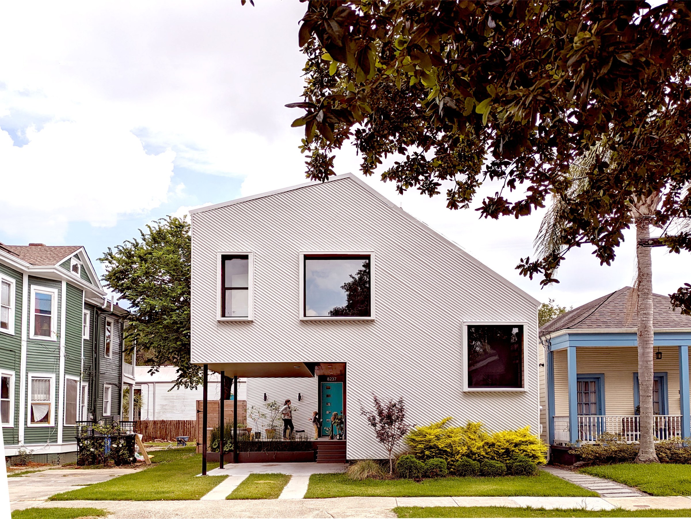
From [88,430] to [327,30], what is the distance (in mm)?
22335

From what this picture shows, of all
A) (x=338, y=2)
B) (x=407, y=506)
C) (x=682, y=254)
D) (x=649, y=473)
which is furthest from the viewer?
(x=649, y=473)

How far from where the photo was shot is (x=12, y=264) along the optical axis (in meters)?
21.5

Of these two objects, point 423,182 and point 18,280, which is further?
point 18,280

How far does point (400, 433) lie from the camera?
52.6 feet

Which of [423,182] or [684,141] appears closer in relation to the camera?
[684,141]

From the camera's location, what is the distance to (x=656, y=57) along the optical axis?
4363mm

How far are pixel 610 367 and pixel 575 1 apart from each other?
1868 centimetres

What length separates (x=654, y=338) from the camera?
19.3 metres

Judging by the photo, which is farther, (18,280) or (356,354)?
(18,280)

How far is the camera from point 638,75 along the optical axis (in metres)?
3.71

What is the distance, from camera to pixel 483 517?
10.6 m

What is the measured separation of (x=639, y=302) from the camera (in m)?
17.5

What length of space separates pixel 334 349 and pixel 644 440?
796 cm

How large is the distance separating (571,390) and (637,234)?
179 inches

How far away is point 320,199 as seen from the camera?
17391 mm

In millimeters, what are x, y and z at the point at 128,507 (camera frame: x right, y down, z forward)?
(-3857, 4409, 12062)

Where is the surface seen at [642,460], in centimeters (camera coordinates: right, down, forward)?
(731, 495, 1672)

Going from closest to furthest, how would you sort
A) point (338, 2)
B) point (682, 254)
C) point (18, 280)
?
point (338, 2) → point (682, 254) → point (18, 280)

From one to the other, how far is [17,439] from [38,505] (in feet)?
34.9

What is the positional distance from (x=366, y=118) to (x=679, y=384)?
52.7 feet

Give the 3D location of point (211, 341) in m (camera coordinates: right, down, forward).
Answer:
(-3.28, 2.00, 16.61)

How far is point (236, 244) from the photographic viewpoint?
17000 millimetres
